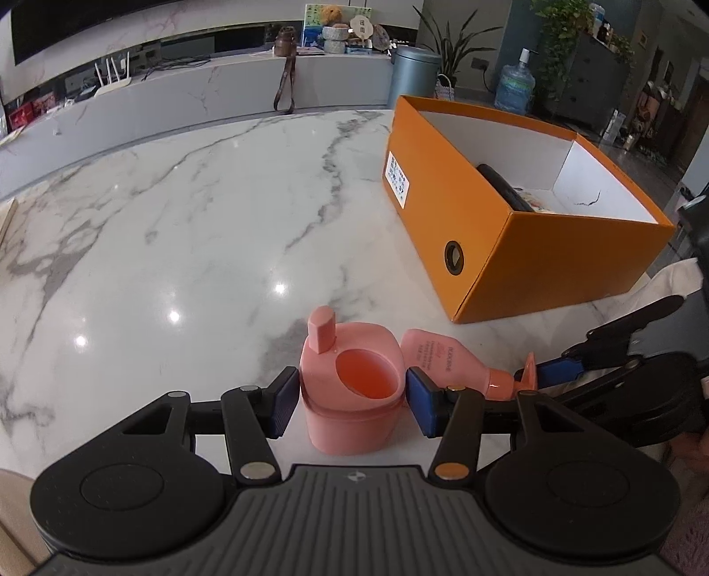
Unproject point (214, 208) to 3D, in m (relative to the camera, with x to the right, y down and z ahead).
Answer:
(-0.155, -0.094, 0.330)

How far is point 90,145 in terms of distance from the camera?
113.8cm

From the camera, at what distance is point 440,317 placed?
270 millimetres

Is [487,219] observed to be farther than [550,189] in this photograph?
No

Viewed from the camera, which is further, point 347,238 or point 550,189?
point 550,189

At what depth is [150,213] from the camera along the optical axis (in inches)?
12.53

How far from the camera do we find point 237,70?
1262 mm

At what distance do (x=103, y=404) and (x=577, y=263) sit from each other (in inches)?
15.51

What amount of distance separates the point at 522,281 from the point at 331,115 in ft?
1.506

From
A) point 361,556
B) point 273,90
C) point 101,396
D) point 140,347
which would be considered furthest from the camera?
point 273,90

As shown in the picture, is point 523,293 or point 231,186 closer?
point 523,293

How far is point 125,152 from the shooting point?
0.413 meters

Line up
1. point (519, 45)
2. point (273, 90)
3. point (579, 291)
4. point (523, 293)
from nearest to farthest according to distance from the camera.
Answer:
point (523, 293) < point (579, 291) < point (273, 90) < point (519, 45)

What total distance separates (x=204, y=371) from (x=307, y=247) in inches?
5.85

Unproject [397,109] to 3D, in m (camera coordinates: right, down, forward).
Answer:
(0.045, -0.197, 0.309)

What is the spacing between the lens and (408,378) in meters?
0.140

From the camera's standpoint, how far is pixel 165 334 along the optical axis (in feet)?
0.754

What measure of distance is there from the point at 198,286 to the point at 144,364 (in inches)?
3.28

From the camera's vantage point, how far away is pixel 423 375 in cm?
13.2

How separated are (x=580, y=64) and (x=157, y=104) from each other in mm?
3062

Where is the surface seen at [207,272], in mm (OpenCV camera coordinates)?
(-131, -20, 273)

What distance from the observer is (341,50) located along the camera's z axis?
145.4cm

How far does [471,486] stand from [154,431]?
82mm
